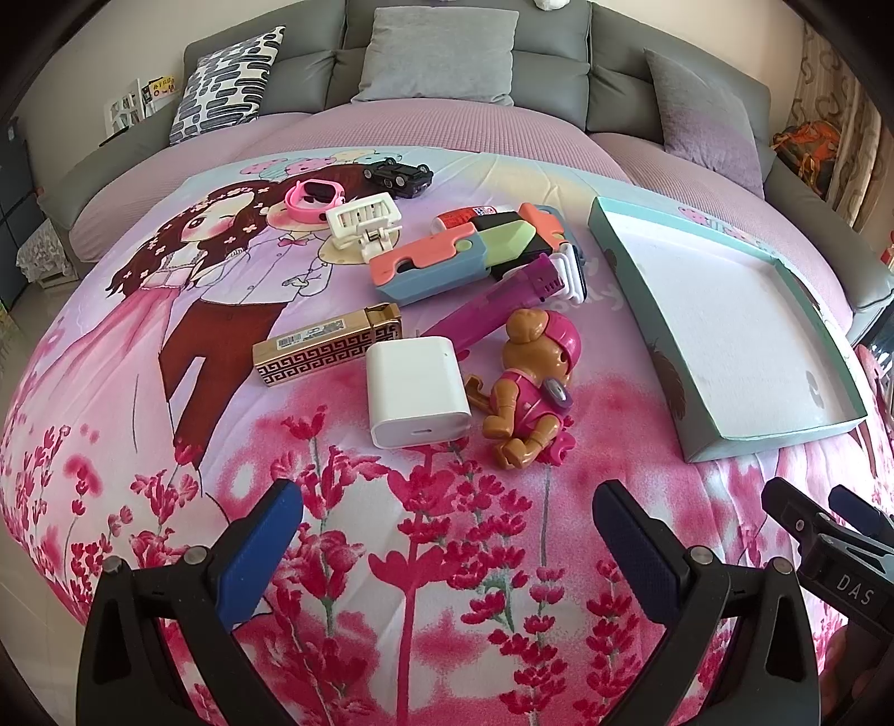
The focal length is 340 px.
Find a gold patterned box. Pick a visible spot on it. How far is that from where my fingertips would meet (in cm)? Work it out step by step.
Where the fingertips would meet: at (444, 474), depth ≈ 13.1 cm
Gold patterned box: at (330, 348), depth ≈ 16.4 cm
Ahead = object depth − fingertip depth = 16.4 − 13.1 = 3.3 cm
Right of the fingertips ≈ -5.7 cm
Down from the fingertips ≈ -5.3 cm
Straight-line distance = √(ahead² + right² + down²) = √(3.3² + (-5.7)² + (-5.3)²) = 8.5 cm
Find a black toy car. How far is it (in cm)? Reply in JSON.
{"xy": [400, 173], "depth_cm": 26.5}
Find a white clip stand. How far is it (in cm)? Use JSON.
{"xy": [366, 221], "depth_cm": 21.2}
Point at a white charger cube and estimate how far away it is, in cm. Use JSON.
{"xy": [413, 391], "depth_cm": 13.8}
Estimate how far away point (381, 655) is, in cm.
9.2
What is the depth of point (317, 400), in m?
0.159
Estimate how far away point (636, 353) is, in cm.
18.7
